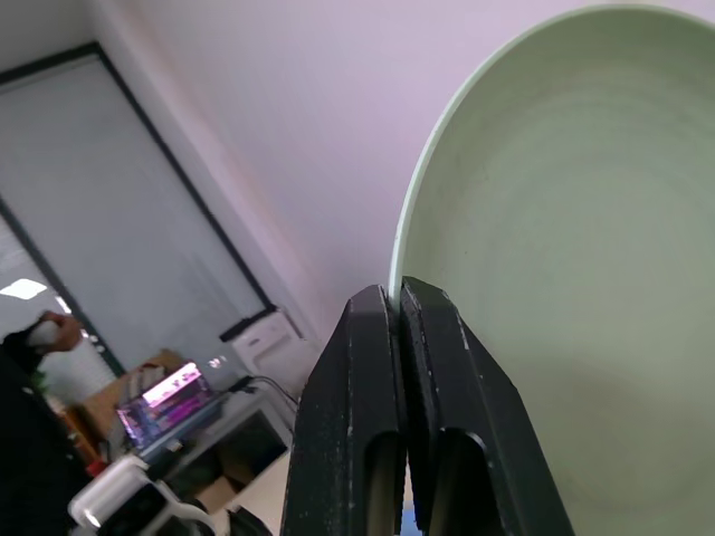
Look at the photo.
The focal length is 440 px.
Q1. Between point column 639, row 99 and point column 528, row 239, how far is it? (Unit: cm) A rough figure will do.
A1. 6 cm

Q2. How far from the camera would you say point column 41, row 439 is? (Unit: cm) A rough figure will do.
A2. Looks like 93 cm.

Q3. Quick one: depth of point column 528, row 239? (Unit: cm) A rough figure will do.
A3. Somewhere near 13 cm.

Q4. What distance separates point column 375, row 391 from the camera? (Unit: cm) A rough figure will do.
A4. It's roughly 6 cm from the lens.

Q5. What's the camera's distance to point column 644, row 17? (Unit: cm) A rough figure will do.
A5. Roughly 12 cm.

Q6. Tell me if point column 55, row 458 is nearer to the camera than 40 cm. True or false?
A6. False.

